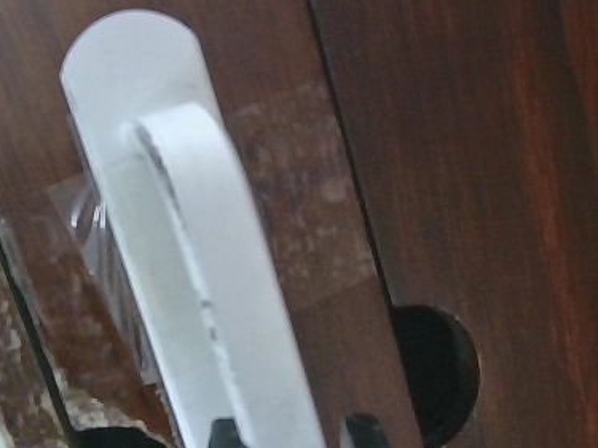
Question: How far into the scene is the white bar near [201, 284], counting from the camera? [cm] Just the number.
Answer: 13.4

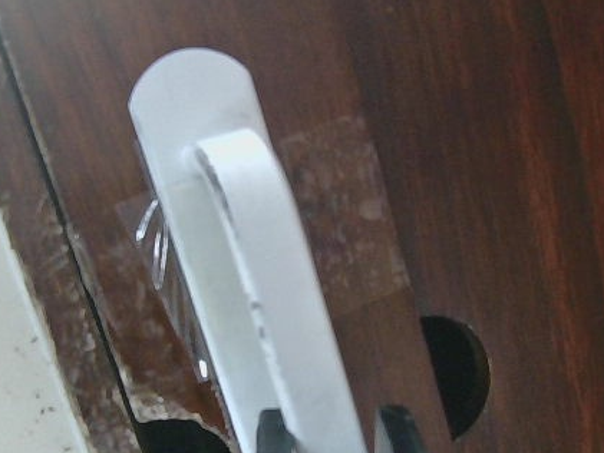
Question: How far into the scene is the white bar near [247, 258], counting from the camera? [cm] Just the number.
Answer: 13.6

